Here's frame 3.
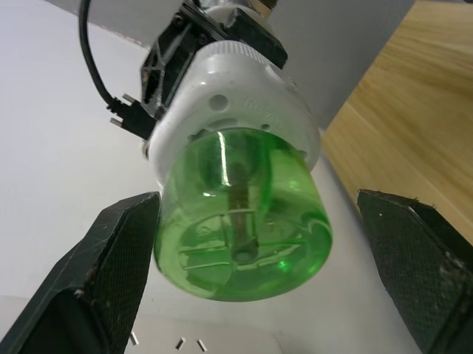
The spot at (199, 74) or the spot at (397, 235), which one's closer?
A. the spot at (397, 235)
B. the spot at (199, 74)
A

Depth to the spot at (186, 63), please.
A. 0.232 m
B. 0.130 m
B

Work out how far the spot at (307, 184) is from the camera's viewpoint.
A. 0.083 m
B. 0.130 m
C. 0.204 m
A

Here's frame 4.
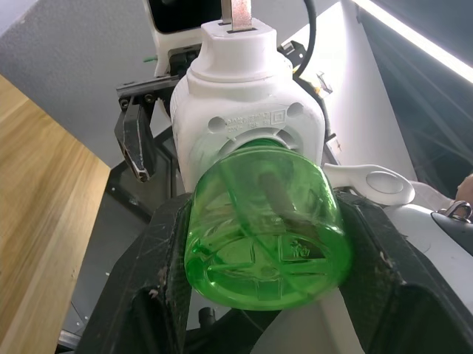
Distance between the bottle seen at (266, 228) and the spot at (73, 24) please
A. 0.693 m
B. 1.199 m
A

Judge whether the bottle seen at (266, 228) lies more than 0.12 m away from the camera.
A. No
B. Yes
A

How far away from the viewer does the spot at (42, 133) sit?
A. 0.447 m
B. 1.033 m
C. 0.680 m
A

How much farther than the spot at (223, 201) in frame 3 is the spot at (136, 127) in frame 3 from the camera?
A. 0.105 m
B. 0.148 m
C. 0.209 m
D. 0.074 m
D

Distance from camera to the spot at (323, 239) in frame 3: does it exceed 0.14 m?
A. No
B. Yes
A

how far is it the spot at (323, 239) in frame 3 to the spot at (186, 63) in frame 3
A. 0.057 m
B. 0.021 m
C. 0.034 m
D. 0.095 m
D

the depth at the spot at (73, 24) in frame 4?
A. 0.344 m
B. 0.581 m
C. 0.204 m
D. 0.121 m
B

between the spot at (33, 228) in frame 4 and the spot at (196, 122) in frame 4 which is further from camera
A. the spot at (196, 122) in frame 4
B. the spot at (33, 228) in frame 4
B

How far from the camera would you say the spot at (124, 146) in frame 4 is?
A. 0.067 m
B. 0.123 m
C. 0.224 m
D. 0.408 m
B

